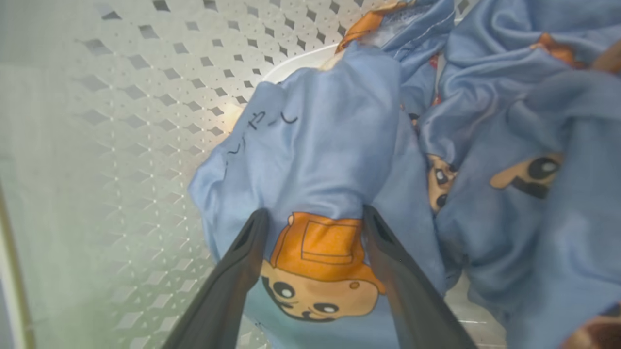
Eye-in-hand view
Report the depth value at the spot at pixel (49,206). 8.8 centimetres or so.
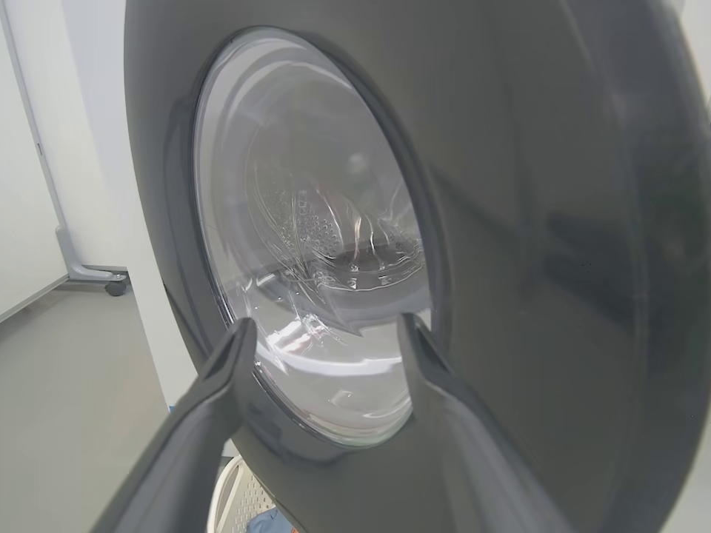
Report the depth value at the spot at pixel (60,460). 58.7 centimetres or so.
